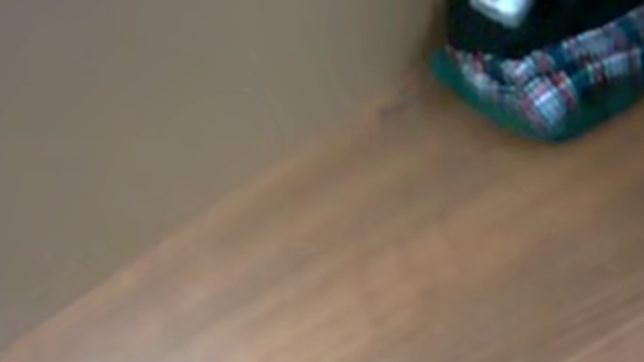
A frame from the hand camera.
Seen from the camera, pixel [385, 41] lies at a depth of 77.6 cm.
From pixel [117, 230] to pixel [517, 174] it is 59.3 cm.
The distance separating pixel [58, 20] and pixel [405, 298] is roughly 51.3 cm.
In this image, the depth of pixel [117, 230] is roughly 83.0 cm.
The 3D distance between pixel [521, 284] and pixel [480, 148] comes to 20.1 cm.
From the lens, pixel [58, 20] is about 64.6 cm away.
